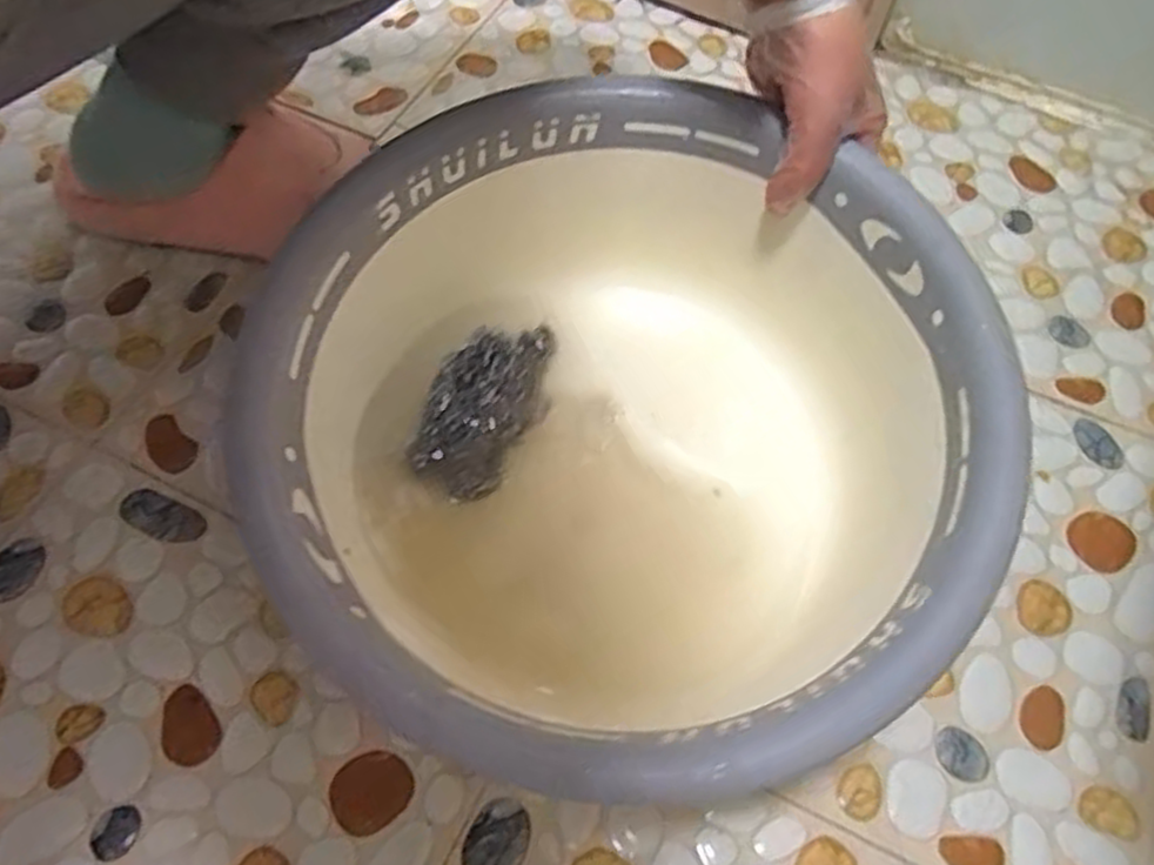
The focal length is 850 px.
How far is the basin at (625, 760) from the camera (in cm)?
41.6
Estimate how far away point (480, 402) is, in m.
0.46
